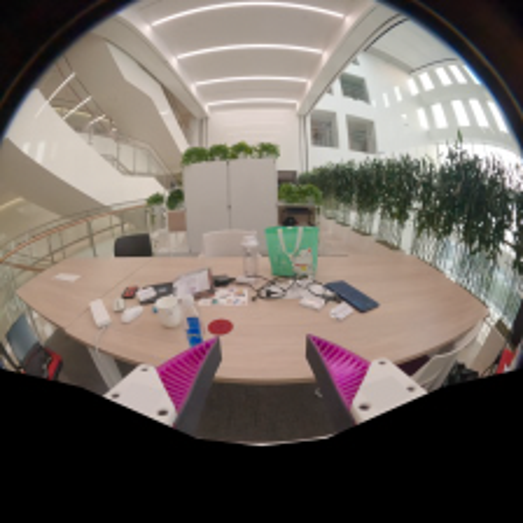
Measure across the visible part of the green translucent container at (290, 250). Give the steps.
True size ≈ 24.3 cm
Edge pixels: (269, 252), (316, 252)
Size in pixels = 316 − 269 = 47 px
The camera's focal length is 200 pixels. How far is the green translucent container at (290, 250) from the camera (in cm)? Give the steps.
Distance = focal length × true size ÷ size in pixels = 200 × 24.3 ÷ 47 = 103.4 cm
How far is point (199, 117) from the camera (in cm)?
610.6
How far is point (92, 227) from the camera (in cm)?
326.2
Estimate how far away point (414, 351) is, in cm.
47.0
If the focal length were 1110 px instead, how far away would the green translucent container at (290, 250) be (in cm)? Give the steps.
Distance = focal length × true size ÷ size in pixels = 1110 × 24.3 ÷ 47 = 573.9 cm
